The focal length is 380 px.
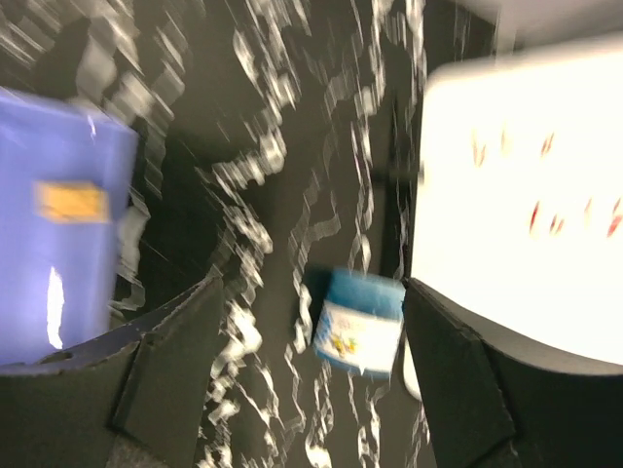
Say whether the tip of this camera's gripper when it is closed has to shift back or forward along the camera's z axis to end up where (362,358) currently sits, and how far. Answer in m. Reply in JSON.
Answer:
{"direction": "forward", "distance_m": 0.137}

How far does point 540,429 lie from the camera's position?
0.195ft

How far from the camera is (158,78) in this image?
275 mm

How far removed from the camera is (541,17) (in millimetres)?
423

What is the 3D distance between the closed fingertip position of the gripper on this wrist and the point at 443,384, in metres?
0.062

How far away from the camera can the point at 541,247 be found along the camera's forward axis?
29.2 cm

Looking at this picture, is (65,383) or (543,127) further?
(543,127)

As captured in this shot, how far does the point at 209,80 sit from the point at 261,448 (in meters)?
0.301

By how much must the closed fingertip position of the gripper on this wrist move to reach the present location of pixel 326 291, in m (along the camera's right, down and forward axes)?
(0.012, 0.028, 0.192)

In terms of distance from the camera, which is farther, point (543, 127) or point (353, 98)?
point (353, 98)

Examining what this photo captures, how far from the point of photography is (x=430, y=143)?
34.6 centimetres

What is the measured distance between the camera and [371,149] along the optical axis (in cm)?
35.7

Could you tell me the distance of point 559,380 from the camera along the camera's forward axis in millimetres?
54

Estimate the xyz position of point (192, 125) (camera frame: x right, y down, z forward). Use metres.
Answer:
(-0.093, -0.085, 0.286)

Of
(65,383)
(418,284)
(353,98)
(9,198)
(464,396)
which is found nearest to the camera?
(65,383)

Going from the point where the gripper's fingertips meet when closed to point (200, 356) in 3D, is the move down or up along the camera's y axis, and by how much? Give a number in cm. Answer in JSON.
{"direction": "down", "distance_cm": 1.9}

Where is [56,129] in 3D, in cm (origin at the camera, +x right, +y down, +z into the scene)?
(-16.2, -6.8, 23.7)

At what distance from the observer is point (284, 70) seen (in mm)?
317

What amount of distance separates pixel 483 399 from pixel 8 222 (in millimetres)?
281

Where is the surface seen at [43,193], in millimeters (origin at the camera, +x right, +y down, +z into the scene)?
(-176, -29, 243)

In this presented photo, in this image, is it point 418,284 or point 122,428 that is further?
point 418,284

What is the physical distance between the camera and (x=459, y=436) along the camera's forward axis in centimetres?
9.2

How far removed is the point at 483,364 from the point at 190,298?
87mm

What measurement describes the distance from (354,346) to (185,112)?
0.216 meters

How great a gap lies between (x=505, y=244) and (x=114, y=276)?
11.75 inches

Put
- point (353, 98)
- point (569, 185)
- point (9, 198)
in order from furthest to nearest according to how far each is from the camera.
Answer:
point (353, 98), point (569, 185), point (9, 198)

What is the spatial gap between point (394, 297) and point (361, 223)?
0.086 m
